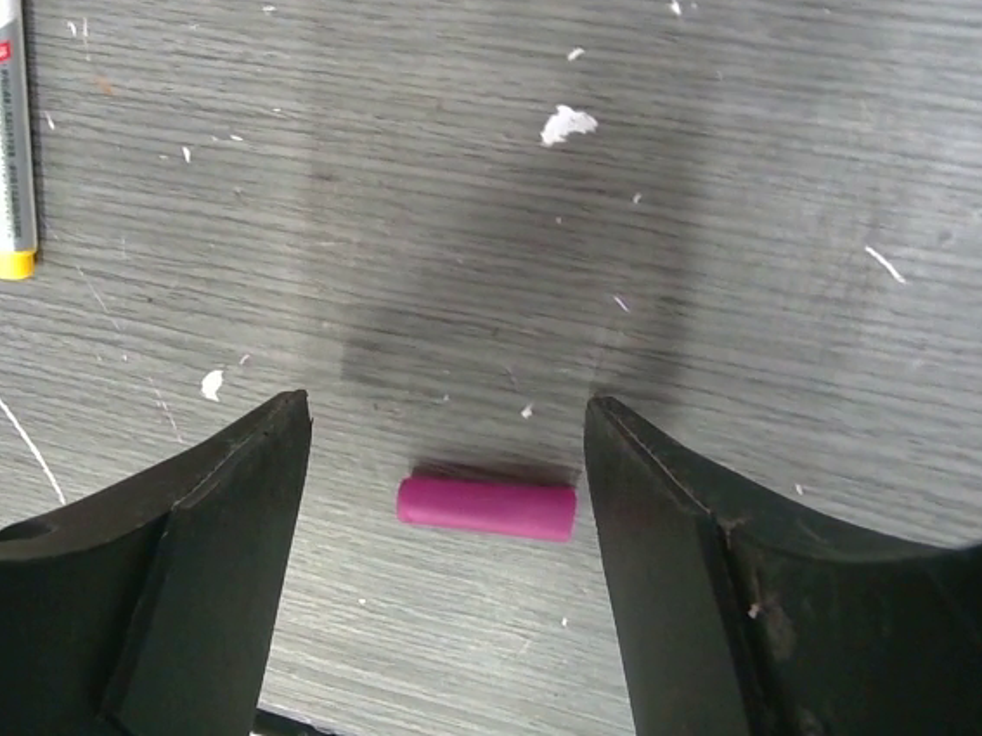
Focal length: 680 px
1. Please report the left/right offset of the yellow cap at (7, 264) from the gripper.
left 10.5 centimeters
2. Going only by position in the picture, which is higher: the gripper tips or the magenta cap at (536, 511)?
the gripper tips
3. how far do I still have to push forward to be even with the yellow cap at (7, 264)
3.3 centimeters
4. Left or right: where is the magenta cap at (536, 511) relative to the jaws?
right
